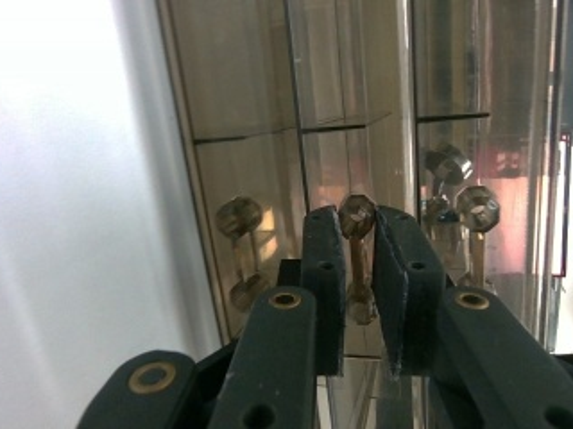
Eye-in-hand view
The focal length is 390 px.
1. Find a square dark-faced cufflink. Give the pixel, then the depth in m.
I don't see a square dark-faced cufflink.
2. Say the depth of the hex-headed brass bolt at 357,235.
Its depth is about 0.097m.
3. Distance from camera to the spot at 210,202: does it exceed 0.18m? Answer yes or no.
no
